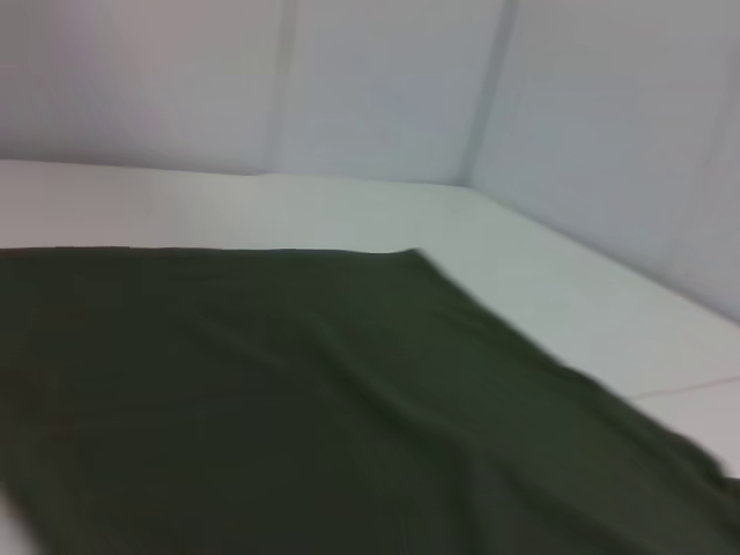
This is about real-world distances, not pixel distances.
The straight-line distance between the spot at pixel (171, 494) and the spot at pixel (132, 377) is 11 centimeters.
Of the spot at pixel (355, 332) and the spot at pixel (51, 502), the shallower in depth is the spot at pixel (51, 502).
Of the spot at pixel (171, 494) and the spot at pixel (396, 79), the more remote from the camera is the spot at pixel (396, 79).
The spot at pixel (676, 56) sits 92 centimeters from the camera.
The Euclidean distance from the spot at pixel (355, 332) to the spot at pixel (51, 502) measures 29 centimeters.
